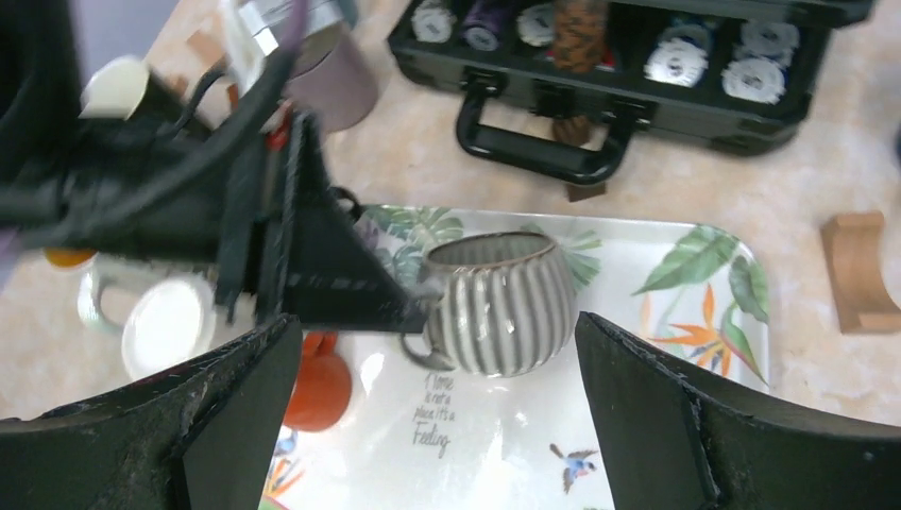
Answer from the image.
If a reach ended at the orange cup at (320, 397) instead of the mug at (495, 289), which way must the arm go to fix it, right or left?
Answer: right
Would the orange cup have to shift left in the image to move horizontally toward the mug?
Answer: no
